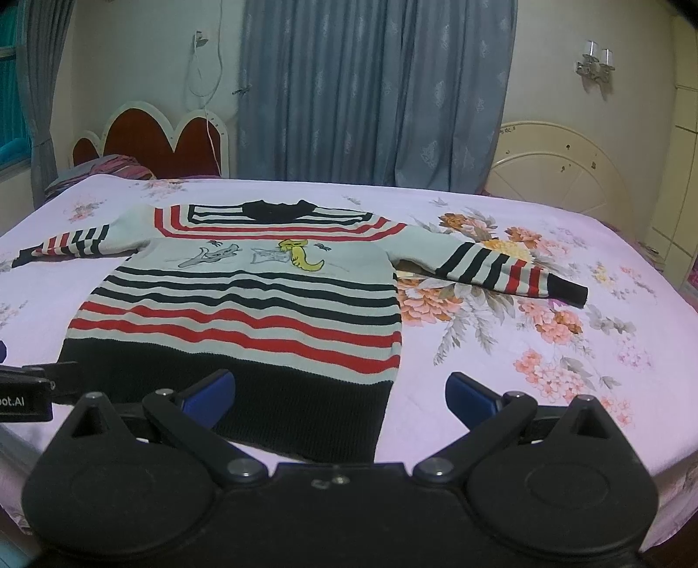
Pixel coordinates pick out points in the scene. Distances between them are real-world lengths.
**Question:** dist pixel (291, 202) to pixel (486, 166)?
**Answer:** They're about 1.4 m apart.

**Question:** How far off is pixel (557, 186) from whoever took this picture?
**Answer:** Around 1.6 m.

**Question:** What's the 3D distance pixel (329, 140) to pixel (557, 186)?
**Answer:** Approximately 1.4 m.

